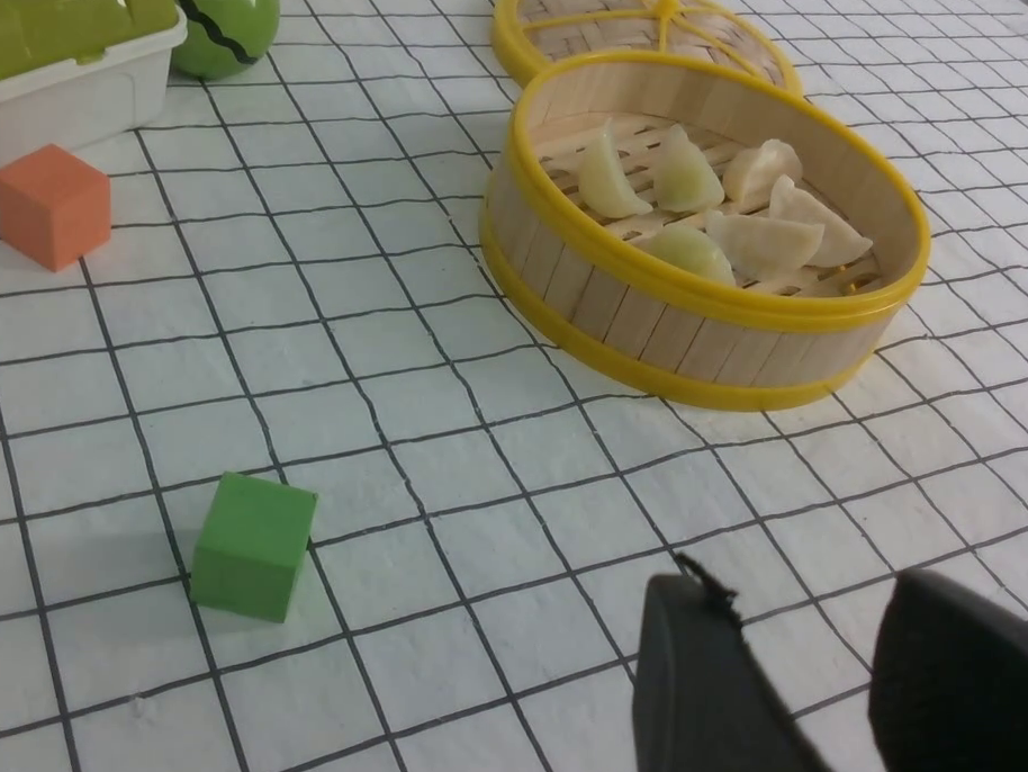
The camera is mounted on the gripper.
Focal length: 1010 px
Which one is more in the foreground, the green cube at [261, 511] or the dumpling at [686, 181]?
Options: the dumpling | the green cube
the green cube
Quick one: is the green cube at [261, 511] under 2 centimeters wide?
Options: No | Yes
No
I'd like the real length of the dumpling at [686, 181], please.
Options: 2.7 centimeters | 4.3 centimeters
4.3 centimeters
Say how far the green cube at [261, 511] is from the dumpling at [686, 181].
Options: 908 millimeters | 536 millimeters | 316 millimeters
316 millimeters
